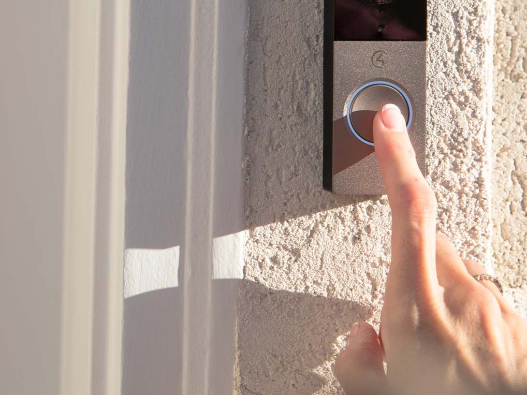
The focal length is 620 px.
The blue illuminated ring located at (364, 87) has a depth from the camera of 0.260 meters.
The silver doorbell body located at (372, 28) has a depth from the camera of 0.258 meters.
The range from the camera to the doorbell button located at (372, 106) is 0.261 meters.
In this image, the depth of the spot at pixel (411, 311) is roughly 0.246 meters.
The depth of the spot at pixel (275, 203) is 0.277 meters.
